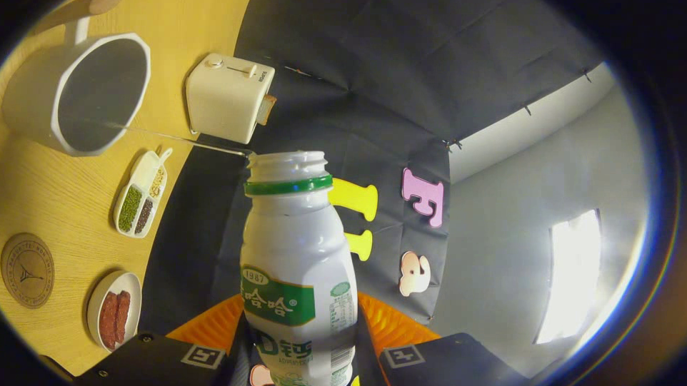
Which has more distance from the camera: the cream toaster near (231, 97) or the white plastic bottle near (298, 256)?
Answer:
The cream toaster.
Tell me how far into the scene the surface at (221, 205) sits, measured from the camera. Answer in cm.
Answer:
72.3 centimetres.
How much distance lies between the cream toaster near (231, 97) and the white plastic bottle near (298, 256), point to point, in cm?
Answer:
47.4 centimetres.
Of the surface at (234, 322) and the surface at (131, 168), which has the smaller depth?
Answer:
The surface at (234, 322).
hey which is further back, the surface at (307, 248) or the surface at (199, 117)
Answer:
The surface at (199, 117).
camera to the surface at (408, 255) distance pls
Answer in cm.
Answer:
116.0 centimetres.
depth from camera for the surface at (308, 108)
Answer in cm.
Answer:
108.0 centimetres.
